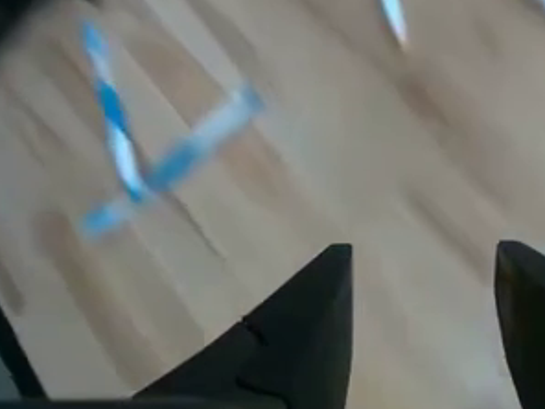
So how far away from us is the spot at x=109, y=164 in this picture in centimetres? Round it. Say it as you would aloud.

fifty-five centimetres

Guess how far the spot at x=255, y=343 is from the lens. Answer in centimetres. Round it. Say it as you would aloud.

seven centimetres

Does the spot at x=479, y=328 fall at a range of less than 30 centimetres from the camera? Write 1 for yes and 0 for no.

0

